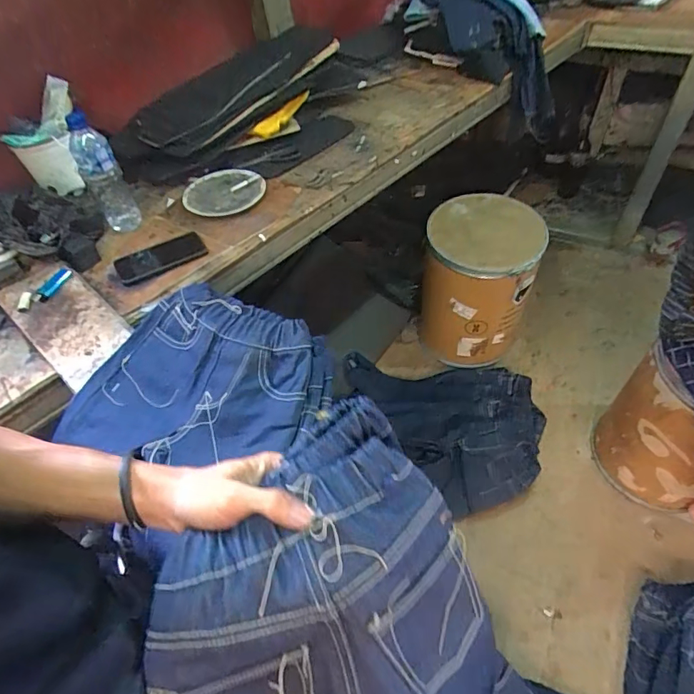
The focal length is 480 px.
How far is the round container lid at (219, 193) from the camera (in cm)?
102.0
